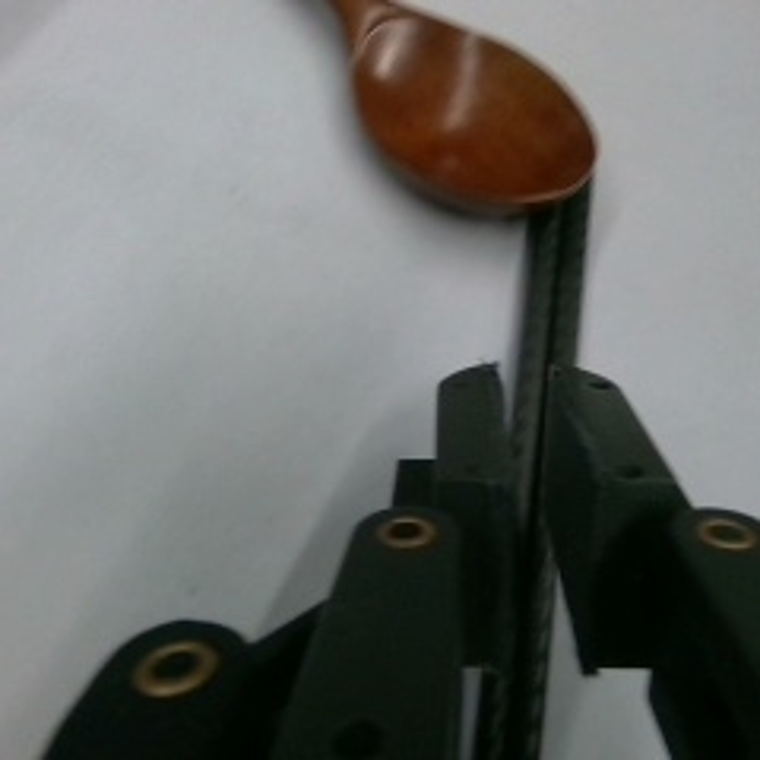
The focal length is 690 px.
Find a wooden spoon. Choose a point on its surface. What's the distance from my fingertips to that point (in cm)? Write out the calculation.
Where the fingertips would meet: pixel (521, 425), depth: about 11.4 cm
Wooden spoon: pixel (473, 118), depth: about 15.2 cm
Forward = object depth - fingertip depth = 15.2 - 11.4 = 3.8 cm
Right of the fingertips: about -0.7 cm
Down from the fingertips: about -6.5 cm
Total distance = sqrt(forward^2 + right^2 + down^2) = sqrt(3.8^2 + (-0.7)^2 + (-6.5)^2) = 7.6 cm
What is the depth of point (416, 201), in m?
0.154
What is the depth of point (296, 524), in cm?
12.2
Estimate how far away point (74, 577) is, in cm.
11.5
